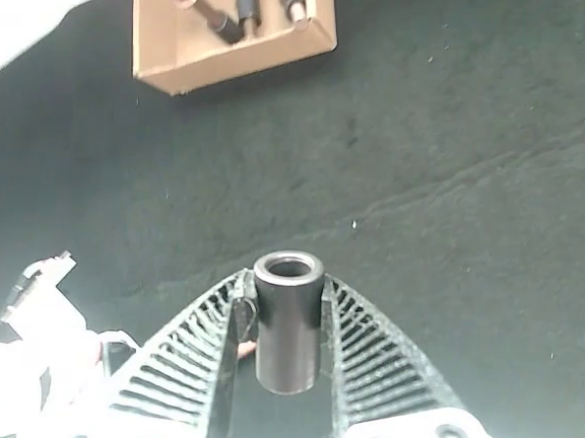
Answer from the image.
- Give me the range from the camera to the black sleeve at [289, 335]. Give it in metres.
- 0.128 m
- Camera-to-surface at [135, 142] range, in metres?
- 0.409 m
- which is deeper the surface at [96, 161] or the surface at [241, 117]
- the surface at [96, 161]
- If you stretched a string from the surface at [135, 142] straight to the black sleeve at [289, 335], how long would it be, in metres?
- 0.329 m
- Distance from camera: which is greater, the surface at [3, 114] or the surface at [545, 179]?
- the surface at [3, 114]
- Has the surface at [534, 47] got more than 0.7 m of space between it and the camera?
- no
